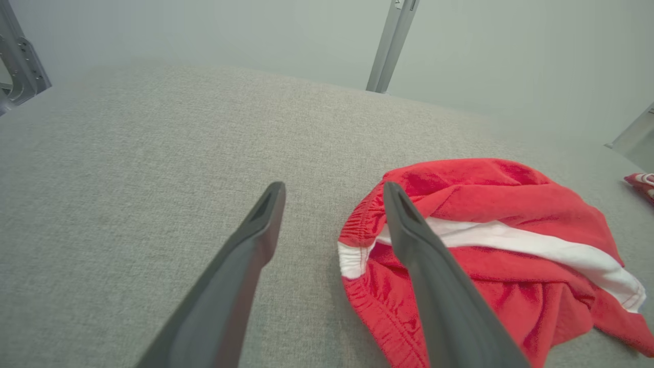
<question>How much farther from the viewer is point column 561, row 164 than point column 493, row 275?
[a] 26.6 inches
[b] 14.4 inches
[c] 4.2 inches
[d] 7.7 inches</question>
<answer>[d]</answer>
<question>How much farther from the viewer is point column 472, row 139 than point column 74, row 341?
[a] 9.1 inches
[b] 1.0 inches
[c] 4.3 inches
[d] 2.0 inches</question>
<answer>[a]</answer>
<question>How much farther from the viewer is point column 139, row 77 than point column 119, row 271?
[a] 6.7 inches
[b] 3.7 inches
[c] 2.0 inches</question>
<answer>[a]</answer>
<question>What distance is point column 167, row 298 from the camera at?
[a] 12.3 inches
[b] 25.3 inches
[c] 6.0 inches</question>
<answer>[c]</answer>
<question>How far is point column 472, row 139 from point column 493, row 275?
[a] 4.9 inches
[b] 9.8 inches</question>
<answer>[b]</answer>
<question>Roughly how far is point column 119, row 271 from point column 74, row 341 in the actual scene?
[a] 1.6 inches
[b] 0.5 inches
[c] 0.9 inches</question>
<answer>[a]</answer>
